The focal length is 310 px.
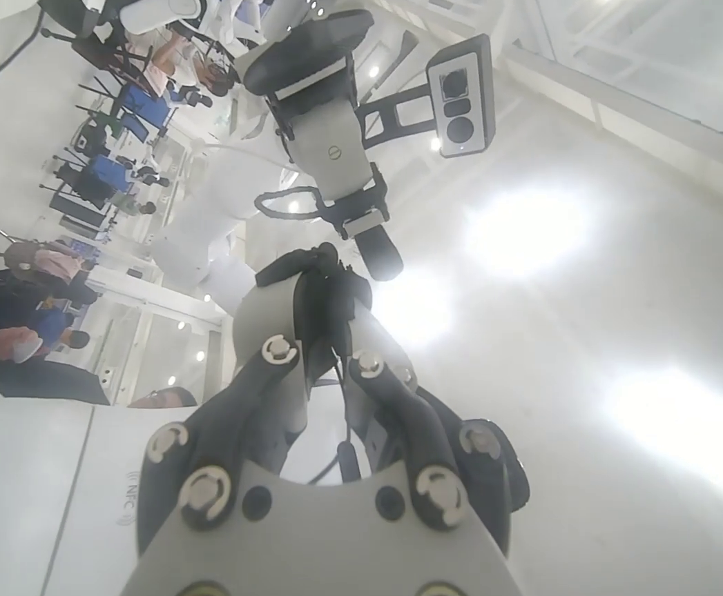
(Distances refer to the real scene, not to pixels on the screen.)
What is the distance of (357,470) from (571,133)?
572.9 centimetres

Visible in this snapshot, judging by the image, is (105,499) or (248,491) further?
(105,499)

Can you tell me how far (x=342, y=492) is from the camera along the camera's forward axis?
6.5 cm

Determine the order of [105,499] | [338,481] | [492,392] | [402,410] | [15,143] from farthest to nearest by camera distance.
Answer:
1. [492,392]
2. [15,143]
3. [338,481]
4. [105,499]
5. [402,410]

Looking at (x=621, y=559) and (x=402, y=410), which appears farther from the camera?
(x=621, y=559)

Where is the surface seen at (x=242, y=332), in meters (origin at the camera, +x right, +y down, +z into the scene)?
(-0.046, 0.013, 0.113)

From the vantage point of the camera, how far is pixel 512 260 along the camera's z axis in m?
4.645

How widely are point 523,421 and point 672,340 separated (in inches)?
68.52

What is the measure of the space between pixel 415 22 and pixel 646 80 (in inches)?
146.17

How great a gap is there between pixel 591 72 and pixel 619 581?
6.047 meters

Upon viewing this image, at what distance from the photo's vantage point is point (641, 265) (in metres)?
3.838

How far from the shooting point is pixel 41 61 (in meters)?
1.998

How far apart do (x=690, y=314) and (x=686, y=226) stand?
0.967m

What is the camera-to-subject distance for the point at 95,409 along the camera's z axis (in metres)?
0.283

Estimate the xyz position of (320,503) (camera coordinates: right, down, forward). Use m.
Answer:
(-0.009, 0.040, 0.062)

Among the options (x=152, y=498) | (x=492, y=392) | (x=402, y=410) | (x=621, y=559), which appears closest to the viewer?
(x=152, y=498)

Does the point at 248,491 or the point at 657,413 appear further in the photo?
the point at 657,413

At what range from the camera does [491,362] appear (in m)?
4.556

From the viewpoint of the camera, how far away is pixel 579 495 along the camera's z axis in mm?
3714

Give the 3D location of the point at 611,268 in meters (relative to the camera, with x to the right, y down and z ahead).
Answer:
(2.942, -0.371, 4.011)

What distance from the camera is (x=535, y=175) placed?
471.1cm

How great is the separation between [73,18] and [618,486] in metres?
5.794

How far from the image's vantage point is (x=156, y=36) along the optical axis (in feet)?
6.507
